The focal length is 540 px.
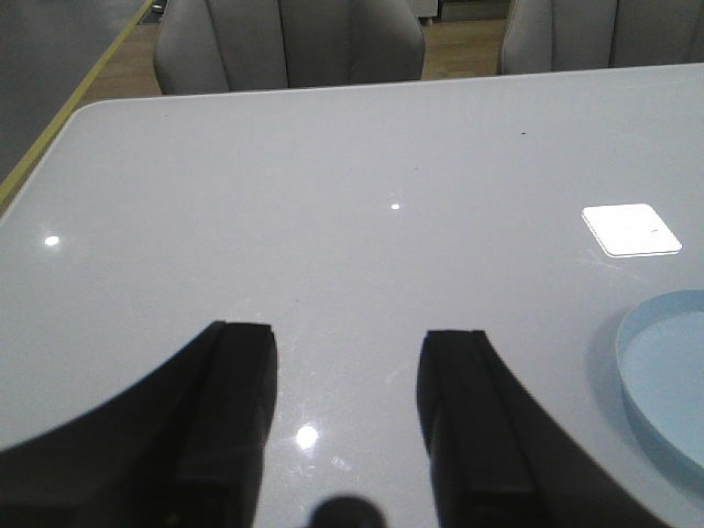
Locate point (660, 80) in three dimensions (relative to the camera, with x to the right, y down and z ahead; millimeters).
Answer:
(466, -240, 823)

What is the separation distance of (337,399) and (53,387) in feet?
0.73

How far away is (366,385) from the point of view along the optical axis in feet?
1.37

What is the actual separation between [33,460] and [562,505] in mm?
64

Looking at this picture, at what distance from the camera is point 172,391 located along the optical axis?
0.09m

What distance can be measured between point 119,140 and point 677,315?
2.221ft

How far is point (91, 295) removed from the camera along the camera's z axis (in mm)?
504

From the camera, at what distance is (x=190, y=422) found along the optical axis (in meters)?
0.08

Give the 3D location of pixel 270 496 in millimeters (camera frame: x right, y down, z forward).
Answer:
(-54, 167, 354)

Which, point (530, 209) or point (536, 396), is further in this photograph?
point (530, 209)

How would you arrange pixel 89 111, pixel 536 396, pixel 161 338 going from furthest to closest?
pixel 89 111, pixel 161 338, pixel 536 396

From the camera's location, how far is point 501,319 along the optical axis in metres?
0.47

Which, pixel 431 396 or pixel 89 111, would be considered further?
pixel 89 111

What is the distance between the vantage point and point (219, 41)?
1016 millimetres

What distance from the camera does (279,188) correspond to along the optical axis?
24.85 inches

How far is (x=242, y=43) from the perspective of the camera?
3.398ft

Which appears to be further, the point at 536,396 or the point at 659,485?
the point at 536,396

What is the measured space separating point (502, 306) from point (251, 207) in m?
0.29

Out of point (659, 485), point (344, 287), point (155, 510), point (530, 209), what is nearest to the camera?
point (155, 510)

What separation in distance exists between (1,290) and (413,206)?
16.35 inches

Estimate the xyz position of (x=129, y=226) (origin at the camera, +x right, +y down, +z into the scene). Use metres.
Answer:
(-0.241, -0.014, 0.584)

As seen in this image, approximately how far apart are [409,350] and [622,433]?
16.1 centimetres

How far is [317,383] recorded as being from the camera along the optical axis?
1.376 feet
